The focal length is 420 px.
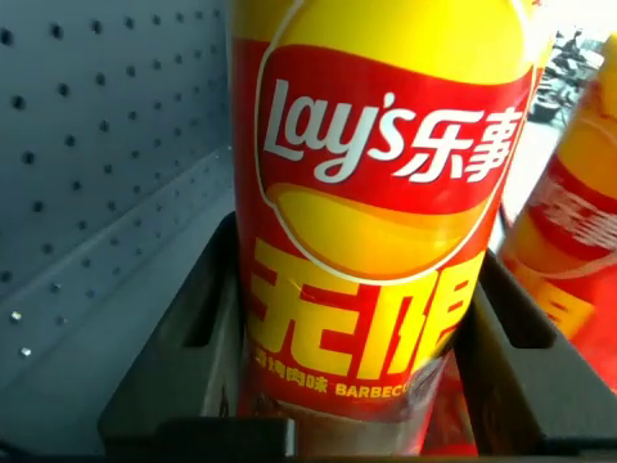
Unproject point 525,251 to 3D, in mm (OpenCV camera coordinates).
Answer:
(76, 7, 147)

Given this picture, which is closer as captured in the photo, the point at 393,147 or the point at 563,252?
the point at 393,147

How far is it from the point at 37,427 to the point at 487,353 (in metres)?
0.227

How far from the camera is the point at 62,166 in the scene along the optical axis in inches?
8.99

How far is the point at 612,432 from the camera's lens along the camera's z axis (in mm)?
65

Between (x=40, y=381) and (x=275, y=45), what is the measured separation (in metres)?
0.247

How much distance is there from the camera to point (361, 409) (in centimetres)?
8.9

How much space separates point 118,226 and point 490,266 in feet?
0.839

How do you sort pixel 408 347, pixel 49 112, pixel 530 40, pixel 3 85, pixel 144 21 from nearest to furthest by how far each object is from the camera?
1. pixel 530 40
2. pixel 408 347
3. pixel 3 85
4. pixel 49 112
5. pixel 144 21

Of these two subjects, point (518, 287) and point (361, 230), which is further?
point (518, 287)

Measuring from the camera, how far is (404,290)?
7.6 centimetres

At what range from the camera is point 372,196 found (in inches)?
2.64

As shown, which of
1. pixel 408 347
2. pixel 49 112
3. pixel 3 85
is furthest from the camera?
pixel 49 112

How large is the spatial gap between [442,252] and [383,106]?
0.029 meters

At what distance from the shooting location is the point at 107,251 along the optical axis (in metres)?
0.280

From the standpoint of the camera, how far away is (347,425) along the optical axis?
0.090 metres

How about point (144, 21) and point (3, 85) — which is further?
point (144, 21)

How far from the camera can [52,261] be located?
0.234 metres

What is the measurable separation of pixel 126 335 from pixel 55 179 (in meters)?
0.102

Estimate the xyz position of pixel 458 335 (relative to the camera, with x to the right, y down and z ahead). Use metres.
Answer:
(0.034, 0.024, 0.095)

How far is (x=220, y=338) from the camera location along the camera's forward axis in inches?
3.14

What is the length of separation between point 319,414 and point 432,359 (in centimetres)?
2.7

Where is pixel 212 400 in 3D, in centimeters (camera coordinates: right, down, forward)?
(-1.6, 2.9, 7.2)
